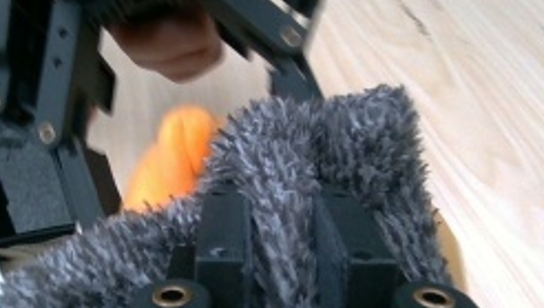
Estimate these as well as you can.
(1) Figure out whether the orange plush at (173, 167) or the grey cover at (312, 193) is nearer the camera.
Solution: The grey cover
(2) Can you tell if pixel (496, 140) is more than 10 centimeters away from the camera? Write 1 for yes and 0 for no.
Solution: 1
